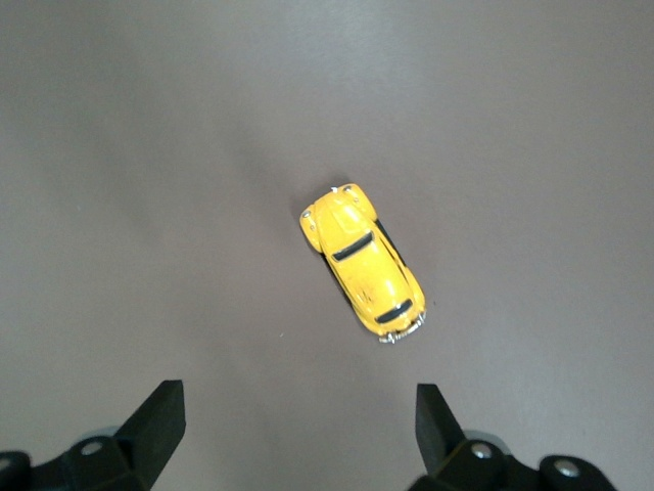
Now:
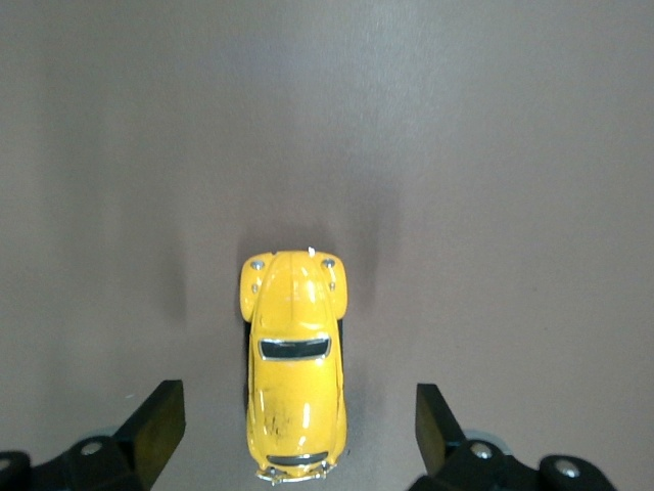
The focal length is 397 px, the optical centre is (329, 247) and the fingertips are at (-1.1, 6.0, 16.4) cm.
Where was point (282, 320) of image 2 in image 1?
[338, 236]
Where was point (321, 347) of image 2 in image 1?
[368, 237]
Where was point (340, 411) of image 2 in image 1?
[404, 271]
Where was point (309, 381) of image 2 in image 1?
[371, 260]
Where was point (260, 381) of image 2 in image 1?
[343, 276]
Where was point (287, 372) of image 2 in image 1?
[356, 262]
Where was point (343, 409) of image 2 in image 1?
[407, 270]
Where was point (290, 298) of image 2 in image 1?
[336, 222]
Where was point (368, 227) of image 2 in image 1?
[363, 153]
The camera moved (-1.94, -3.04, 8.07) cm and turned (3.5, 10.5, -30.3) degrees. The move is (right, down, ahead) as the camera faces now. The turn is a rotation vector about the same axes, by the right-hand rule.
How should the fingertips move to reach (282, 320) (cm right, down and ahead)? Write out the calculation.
Same point in image 1: (338, 236)
Lens distortion: small
With the camera's turn undone = (338, 236) rotated by (-3.5, -10.5, 30.3) degrees = (266, 246)
Parallax in y = 246 - 320 = -74 px
Pixels from centre = 246 - 247 = -1 px
Depth = (focal length × move down - pixels from centre × move ahead) / parallax = (397 × (-3.04) - (-1) × 8.07) / (-74) = (-1206.88 - (-8.07)) / (-74) = -1198.81 / (-74) = 16.2 cm
Right of the camera = (x - centre x) × depth / focal length = (282 - 329) × 16.2 / 397 = -1.9 cm
Down from the camera = (y - centre y) × depth / focal length = (320 - 247) × 16.2 / 397 = 3.0 cm
From the fingertips = (right, down, depth) - fingertips = (-1.9, 3.0, 16.2) - (-1.1, 6.0, 16.4) = (-0.8, -3.0, -0.2) cm
Between the fingers? no
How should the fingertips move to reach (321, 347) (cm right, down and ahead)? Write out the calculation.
Same point in image 1: (368, 237)
Lens distortion: small
With the camera's turn undone = (368, 237) rotated by (-3.5, -10.5, 30.3) degrees = (292, 262)
Parallax in y = 262 - 347 = -85 px
Pixels from centre = 262 - 247 = 15 px
Depth = (focal length × move down - pixels from centre × move ahead) / parallax = (397 × (-3.04) - 15 × 8.07) / (-85) = (-1206.88 - 121.05) / (-85) = -1327.93 / (-85) = 15.6 cm
Right of the camera = (x - centre x) × depth / focal length = (321 - 329) × 15.6 / 397 = -0.3 cm
Down from the camera = (y - centre y) × depth / focal length = (347 - 247) × 15.6 / 397 = 3.9 cm
From the fingertips = (right, down, depth) - fingertips = (-0.3, 3.9, 15.6) - (-1.1, 6.0, 16.4) = (0.8, -2.1, -0.8) cm
Between the fingers? no
